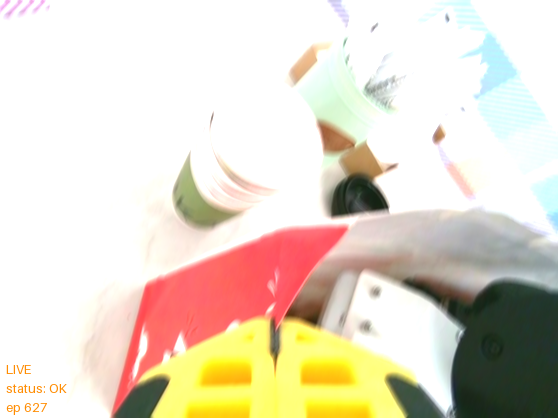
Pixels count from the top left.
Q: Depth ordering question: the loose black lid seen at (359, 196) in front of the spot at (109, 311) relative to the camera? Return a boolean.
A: False
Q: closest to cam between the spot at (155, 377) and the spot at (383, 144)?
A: the spot at (155, 377)
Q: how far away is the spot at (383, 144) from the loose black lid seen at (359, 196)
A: My estimate is 9.3 centimeters.
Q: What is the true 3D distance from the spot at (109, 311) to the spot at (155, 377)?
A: Straight line: 26.5 centimeters.
